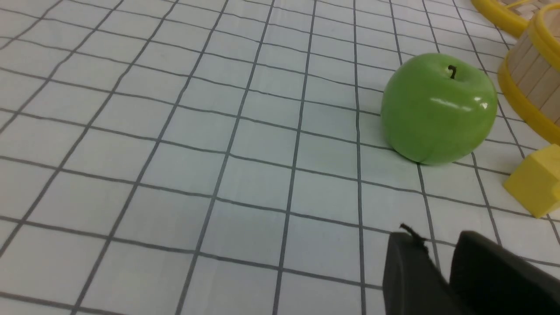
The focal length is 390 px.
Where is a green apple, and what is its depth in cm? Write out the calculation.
Position in the image: (440, 99)
Opposite edges: (387, 85), (487, 135)
Span in pixels = √((487 - 387)² + (135 - 85)²) = 112 px
Actual span ≈ 7.6 cm
Distance = focal length × actual span / span in pixels = 390 × 7.6 / 112 = 26.5 cm
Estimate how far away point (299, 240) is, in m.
0.237
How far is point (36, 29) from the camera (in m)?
0.330
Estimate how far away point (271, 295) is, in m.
0.210
